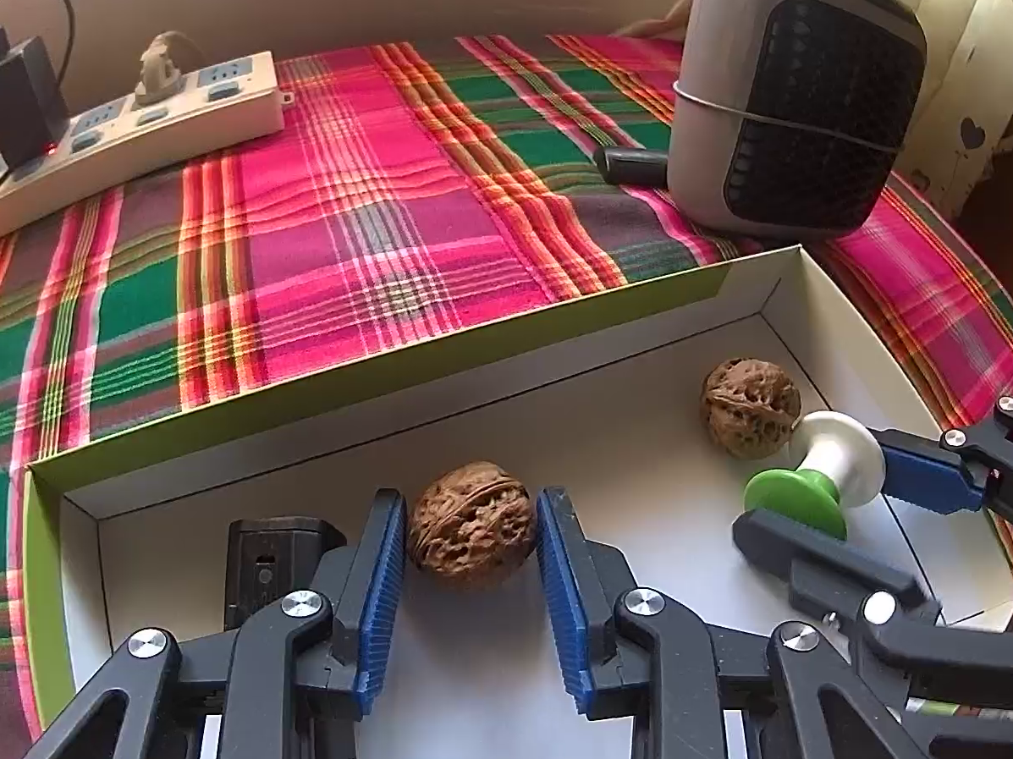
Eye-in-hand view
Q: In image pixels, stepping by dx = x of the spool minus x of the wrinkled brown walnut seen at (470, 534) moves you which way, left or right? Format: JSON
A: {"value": "right"}
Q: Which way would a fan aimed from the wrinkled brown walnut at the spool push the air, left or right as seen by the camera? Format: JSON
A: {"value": "right"}
